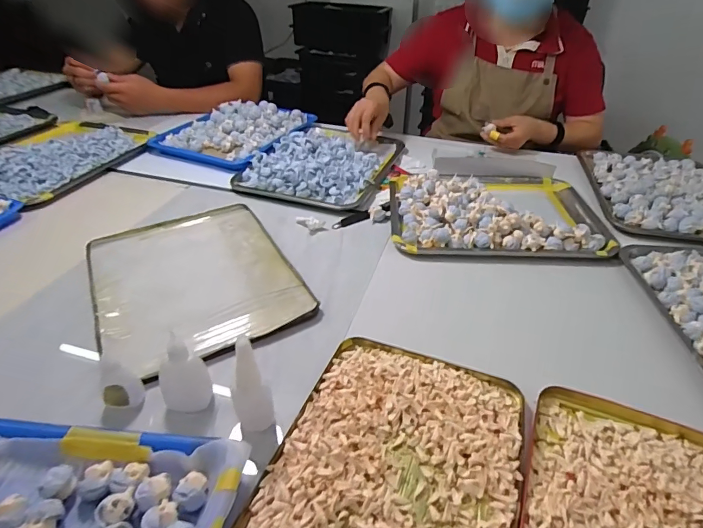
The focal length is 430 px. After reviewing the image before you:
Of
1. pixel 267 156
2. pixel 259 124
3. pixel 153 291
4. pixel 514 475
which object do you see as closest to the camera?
pixel 514 475

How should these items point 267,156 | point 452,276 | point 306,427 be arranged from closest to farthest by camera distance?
point 306,427
point 452,276
point 267,156

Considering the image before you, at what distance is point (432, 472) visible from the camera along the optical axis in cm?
38.0

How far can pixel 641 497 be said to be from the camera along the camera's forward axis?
34.9 cm

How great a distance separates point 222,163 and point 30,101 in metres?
0.690

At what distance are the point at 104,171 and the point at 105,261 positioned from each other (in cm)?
30.6

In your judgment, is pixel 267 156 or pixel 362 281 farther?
pixel 267 156

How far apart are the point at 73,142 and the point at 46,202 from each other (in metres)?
0.163

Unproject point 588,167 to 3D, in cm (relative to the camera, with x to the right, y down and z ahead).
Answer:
(49.3, -20.0, 84.9)

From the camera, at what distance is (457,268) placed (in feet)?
2.042

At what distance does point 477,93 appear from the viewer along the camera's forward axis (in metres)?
0.989

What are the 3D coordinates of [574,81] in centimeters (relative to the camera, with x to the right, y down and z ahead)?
(53.5, -43.9, 97.4)

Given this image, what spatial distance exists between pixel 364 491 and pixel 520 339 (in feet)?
1.056

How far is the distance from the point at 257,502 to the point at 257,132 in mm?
767

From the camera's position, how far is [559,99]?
96.3 centimetres

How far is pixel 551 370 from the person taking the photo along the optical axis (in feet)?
1.828

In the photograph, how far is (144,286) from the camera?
1.858 ft

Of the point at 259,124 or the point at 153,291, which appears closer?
the point at 153,291

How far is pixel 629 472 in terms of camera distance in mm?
367

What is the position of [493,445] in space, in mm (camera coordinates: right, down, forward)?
(128, 161, 385)

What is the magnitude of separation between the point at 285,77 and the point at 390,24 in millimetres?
636

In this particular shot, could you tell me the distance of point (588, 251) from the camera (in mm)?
621

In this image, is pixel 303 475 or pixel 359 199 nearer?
pixel 303 475
